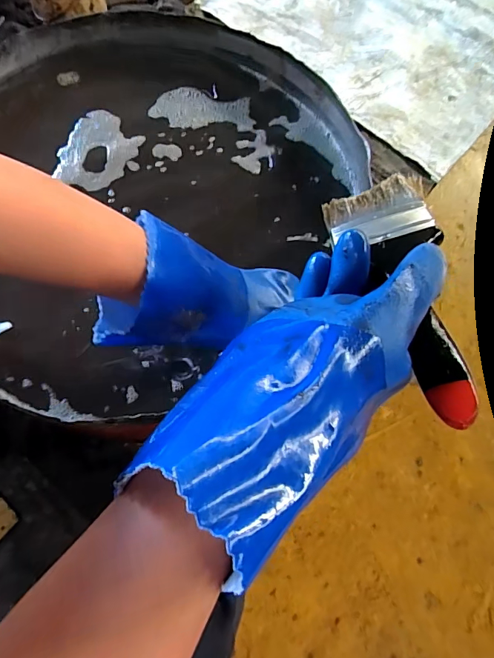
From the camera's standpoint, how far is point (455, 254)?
88.0cm

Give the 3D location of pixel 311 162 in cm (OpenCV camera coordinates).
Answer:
(8.7, -22.7, 56.5)

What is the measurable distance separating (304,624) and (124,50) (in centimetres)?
94.2

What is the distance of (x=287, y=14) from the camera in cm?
114.8

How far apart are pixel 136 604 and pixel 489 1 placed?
5.273 ft

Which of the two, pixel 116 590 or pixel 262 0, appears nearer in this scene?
pixel 116 590

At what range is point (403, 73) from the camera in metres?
1.074

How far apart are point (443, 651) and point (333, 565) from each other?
0.655 feet

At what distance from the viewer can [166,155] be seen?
22.27 inches

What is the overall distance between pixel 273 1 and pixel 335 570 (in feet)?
4.614

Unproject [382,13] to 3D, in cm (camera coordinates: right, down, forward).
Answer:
(38.2, -89.1, 117.1)

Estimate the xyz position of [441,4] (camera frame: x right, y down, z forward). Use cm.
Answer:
(54.3, -90.6, 115.6)

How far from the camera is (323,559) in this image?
2.225 feet

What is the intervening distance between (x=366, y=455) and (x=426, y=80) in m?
0.965

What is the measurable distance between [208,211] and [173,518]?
1.364ft

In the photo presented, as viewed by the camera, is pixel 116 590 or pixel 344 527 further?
pixel 344 527

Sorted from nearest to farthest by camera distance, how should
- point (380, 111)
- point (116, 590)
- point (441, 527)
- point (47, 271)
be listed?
point (116, 590) < point (47, 271) < point (441, 527) < point (380, 111)

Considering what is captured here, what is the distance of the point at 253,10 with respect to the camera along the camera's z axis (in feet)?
3.767

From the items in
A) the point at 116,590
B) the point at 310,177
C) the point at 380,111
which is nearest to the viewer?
the point at 116,590

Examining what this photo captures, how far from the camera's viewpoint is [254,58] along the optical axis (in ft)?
1.971

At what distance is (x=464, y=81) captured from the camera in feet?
3.563

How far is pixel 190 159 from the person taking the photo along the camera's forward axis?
567 mm

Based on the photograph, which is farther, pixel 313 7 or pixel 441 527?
pixel 313 7
